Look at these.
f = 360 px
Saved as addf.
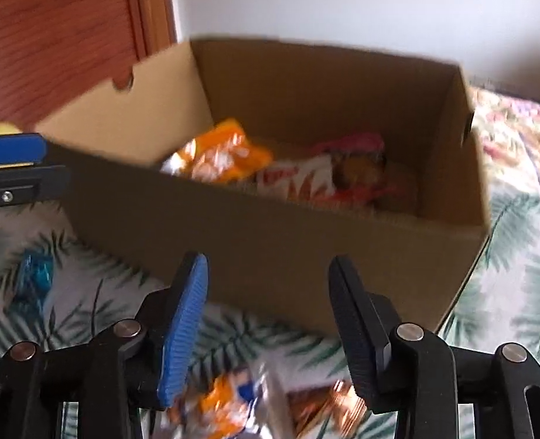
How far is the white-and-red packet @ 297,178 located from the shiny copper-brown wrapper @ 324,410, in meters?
0.21 metres

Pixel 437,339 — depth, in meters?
0.07 metres

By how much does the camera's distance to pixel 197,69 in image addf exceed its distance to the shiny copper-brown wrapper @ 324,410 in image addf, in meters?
0.22 metres

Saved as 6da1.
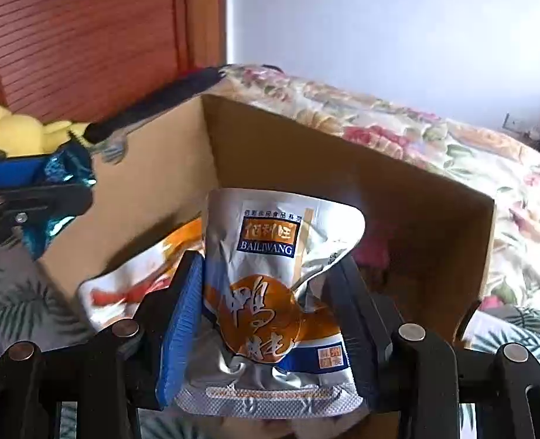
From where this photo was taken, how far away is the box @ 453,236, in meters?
0.28 metres

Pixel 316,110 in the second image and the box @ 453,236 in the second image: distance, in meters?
0.89 metres

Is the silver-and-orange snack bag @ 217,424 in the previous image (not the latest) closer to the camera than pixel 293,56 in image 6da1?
Yes

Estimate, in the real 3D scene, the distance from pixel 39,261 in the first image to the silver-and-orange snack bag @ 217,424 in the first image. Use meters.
0.20 metres

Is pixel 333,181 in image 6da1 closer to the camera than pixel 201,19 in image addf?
Yes

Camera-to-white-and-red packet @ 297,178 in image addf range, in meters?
0.34 metres

